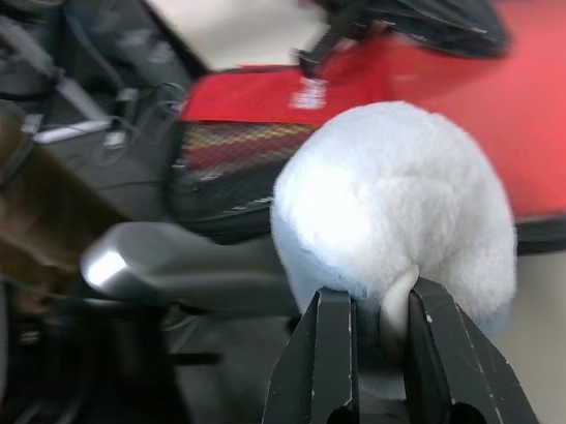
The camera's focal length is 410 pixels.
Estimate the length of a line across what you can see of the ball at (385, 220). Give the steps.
True span ≈ 6.1 cm
Edge pixels: (271, 220), (513, 220)
Span in the image = 513 − 271 = 242 px
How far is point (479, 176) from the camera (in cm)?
9.8
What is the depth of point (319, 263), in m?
0.086
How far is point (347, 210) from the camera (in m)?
0.085
